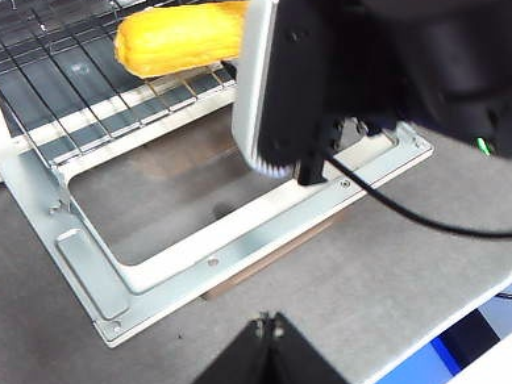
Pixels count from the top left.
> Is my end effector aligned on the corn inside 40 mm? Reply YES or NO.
NO
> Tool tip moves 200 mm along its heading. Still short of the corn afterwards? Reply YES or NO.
YES
